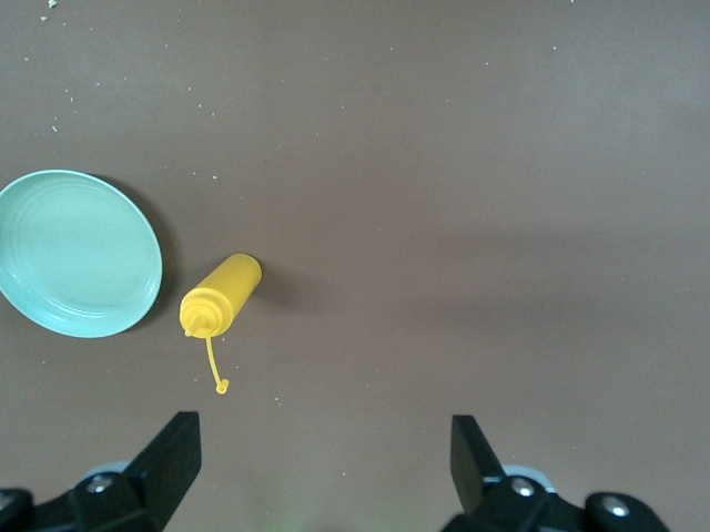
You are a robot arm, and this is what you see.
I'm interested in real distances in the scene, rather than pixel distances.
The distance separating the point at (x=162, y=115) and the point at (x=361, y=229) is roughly 25.2 cm.
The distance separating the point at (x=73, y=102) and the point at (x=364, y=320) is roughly 40.7 cm.
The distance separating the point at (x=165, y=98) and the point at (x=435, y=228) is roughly 33.1 cm.
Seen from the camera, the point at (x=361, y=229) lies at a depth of 50.2 cm.
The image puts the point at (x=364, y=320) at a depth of 53.5 cm.
